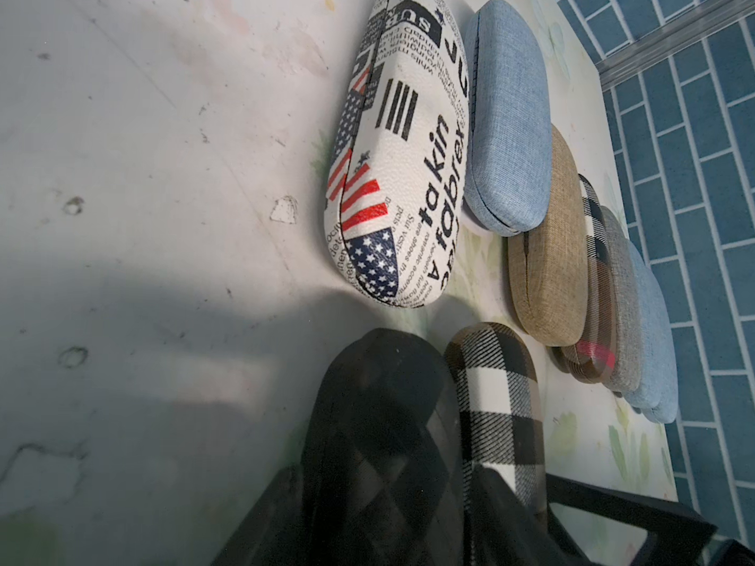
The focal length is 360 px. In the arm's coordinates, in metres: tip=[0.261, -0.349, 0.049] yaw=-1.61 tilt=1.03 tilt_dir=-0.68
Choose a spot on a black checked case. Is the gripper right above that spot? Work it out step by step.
Black checked case: at (384, 399)
Going straight down, the gripper lands at: (386, 472)
Error right in the picture ~ 0.001 m
Error up in the picture ~ 0.017 m
Picture right, in the arm's axes = (cos(yaw), sin(yaw)) = (cos(-1.61), sin(-1.61)) = (-0.039, -0.999)
Picture up, in the arm's axes = (-sin(yaw), cos(yaw)) = (0.999, -0.039)
Move = error right * picture right + error up * picture up = 0.001 * (-0.039, -0.999) + 0.017 * (0.999, -0.039) = (0.017, -0.002) m
Target = tip + move = (0.261, -0.349) + (0.017, -0.002) = (0.278, -0.351) m
Length of the move = sqrt(0.017**2 + (-0.002)**2) = 0.017 m
Lined up (within 0.02 m)? 0.017 < 0.02, so yes
